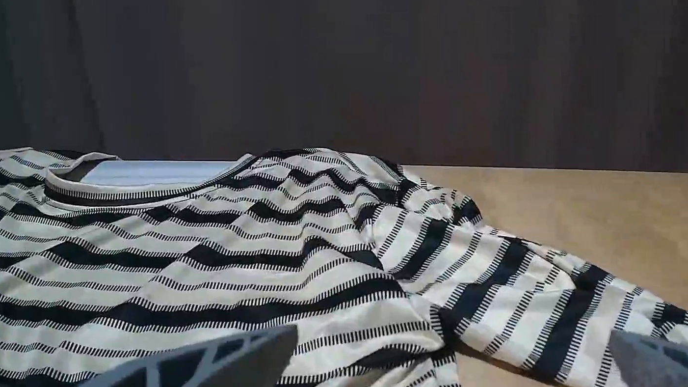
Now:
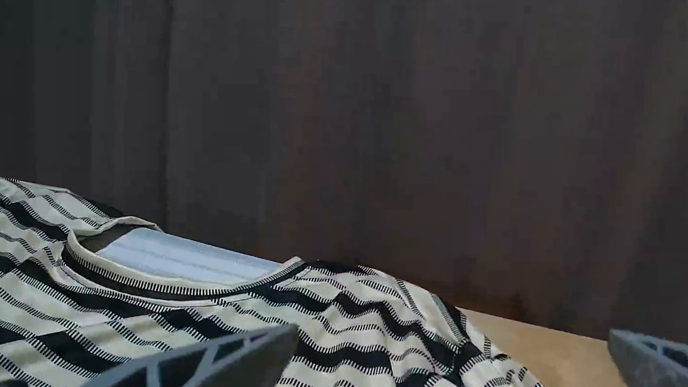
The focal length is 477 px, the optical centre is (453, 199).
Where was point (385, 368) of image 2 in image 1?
[341, 209]
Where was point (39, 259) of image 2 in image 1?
[26, 201]
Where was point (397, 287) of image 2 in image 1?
[340, 157]
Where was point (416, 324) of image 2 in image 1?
[361, 180]
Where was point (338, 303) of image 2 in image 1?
[292, 176]
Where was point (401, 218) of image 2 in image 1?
[341, 126]
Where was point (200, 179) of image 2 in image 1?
[139, 132]
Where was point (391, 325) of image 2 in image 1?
[340, 184]
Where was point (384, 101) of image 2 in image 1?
[299, 15]
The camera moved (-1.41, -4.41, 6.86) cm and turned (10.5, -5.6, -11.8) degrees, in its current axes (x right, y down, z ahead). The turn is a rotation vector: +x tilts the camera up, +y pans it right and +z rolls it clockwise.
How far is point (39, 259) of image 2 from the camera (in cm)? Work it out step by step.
Same point in image 1: (26, 201)
Lens distortion: too large to triangulate
Depth ≈ 30.2 cm
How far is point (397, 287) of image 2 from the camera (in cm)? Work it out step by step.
Same point in image 1: (340, 157)
Lens distortion: small
Corrected for the turn = (340, 157) rotated by (-10.5, 5.6, 11.8) degrees = (390, 227)
Shift in y = 227 - 287 = -60 px
Pixels from centre = 227 - 199 = 28 px
Depth = (focal length · move down - pixels from centre · move ahead) / shift = (477 · (-4.41) - 28 · 6.86) / (-60) = (-2103.57 - 192.08) / (-60) = -2295.65 / (-60) = 38.3 cm
